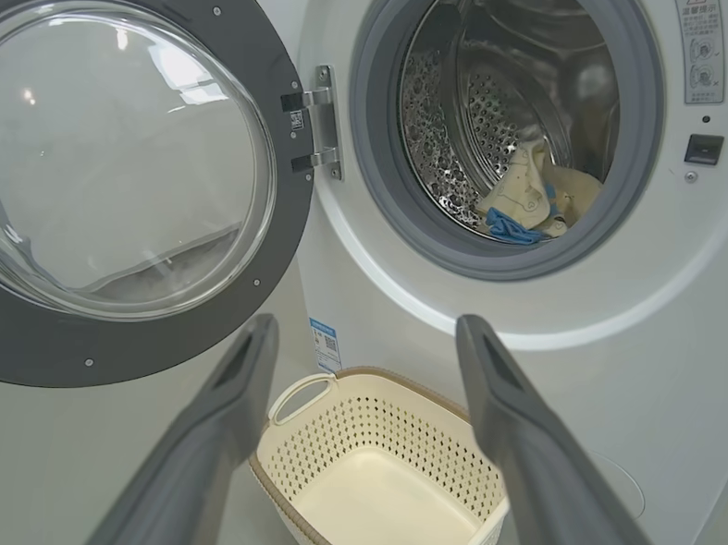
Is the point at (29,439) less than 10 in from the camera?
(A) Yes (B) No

(B) No

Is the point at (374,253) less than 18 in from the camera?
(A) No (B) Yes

(A) No

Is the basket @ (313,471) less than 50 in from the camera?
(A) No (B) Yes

(B) Yes

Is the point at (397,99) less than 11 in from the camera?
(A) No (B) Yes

(A) No

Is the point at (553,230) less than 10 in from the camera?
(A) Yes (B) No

(B) No

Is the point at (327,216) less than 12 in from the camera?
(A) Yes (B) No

(B) No

